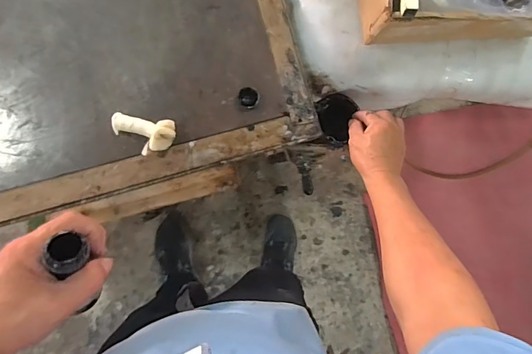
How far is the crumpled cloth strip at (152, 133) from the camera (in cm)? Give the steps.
Edges: (111, 125), (176, 134)
Actual size: about 9.0 cm
Size in pixels = sqrt((176 - 111)^2 + (134 - 125)^2) = 66 px
Focal length: about 400 px
Distance from the camera = focal length * actual size / size in pixels = 400 * 9.0 / 66 = 54.5 cm
